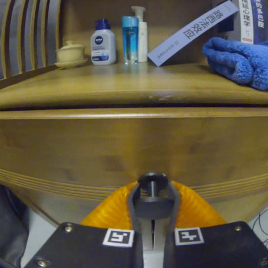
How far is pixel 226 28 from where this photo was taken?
10.86 inches

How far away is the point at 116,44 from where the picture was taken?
1.341 feet

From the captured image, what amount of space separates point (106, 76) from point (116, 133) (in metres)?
0.127

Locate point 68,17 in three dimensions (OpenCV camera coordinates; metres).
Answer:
(-0.218, -0.394, 0.360)

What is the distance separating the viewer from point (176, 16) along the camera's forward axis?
0.355 m

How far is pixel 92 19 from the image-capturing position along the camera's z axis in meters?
0.369

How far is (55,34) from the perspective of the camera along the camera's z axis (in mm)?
371

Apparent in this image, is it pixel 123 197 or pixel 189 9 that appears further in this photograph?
pixel 189 9

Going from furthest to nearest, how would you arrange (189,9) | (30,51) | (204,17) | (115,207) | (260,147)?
1. (189,9)
2. (30,51)
3. (204,17)
4. (260,147)
5. (115,207)

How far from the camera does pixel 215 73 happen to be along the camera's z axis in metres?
0.220

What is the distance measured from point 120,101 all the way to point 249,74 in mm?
138

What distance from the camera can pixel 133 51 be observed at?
1.201ft

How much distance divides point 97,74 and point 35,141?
14.9 cm

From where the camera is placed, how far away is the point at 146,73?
0.728 feet

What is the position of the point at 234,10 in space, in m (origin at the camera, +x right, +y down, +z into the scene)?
(0.196, -0.291, 0.201)

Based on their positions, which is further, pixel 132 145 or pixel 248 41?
pixel 248 41

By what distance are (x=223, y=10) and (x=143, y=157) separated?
35.4 cm

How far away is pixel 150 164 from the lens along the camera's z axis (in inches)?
5.56

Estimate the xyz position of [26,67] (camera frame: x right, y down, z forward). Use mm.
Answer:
(-252, -164, 295)

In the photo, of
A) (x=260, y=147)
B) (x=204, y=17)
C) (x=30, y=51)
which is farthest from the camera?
(x=30, y=51)

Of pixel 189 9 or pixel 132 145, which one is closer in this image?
pixel 132 145

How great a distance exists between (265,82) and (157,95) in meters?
0.116

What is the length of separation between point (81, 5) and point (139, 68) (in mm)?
359
